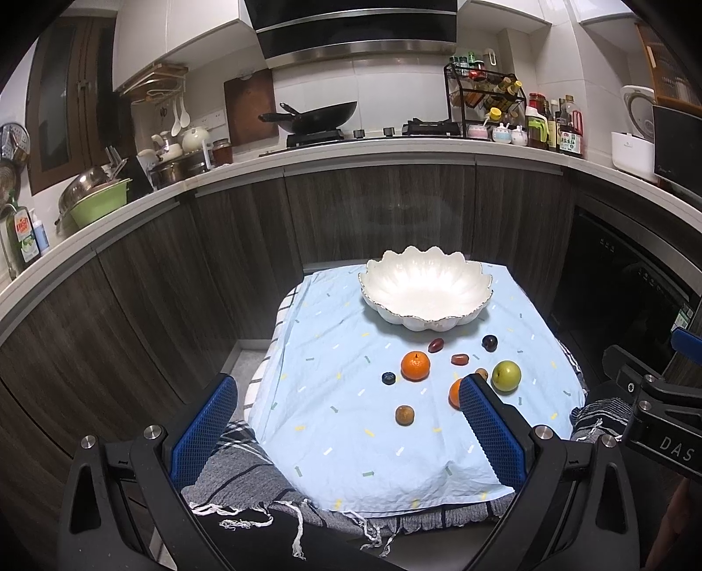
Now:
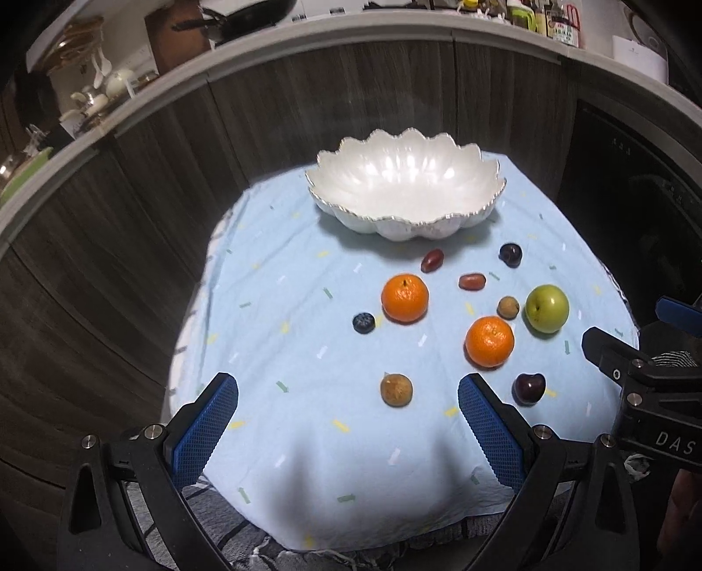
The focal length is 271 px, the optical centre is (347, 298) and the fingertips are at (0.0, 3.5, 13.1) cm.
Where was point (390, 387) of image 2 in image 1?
[401, 411]
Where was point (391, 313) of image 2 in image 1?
[406, 373]
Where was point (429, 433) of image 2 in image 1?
[422, 440]
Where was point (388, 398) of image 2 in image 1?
[400, 417]
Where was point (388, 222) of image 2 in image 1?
[410, 318]
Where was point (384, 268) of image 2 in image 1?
[404, 347]
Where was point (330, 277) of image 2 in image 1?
[369, 349]
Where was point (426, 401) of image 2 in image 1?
[422, 423]
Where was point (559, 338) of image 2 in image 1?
[515, 395]
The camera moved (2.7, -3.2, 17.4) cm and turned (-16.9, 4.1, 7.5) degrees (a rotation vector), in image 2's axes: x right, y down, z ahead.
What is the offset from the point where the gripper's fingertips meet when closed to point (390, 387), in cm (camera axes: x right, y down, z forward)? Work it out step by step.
Same point in image 1: (401, 411)
Lens distortion: too large to triangulate
Depth ≈ 20.6 cm
Right of the camera ≈ 3.5 cm
Down from the camera ≈ 7.0 cm
Offset = (right, down, depth) - fingertips = (3.5, 7.0, 20.6) - (0.0, 3.5, 13.1) = (3.5, 3.5, 7.5) cm
Would the fingertips close on that exact spot? no
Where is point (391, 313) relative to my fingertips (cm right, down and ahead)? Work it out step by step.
Same point in image 1: (406, 373)
Lens distortion: too large to triangulate
Depth ≈ 25.8 cm
Right of the camera = (x - centre x) · depth / focal length = (391 - 347) · 25.8 / 271 = 4.2 cm
Down from the camera = (y - centre y) · depth / focal length = (313 - 298) · 25.8 / 271 = 1.4 cm
Offset = (right, down, depth) - fingertips = (4.2, 1.4, 25.8) - (0.0, 3.5, 13.1) = (4.2, -2.1, 12.7) cm
Would the fingertips close on that exact spot? no
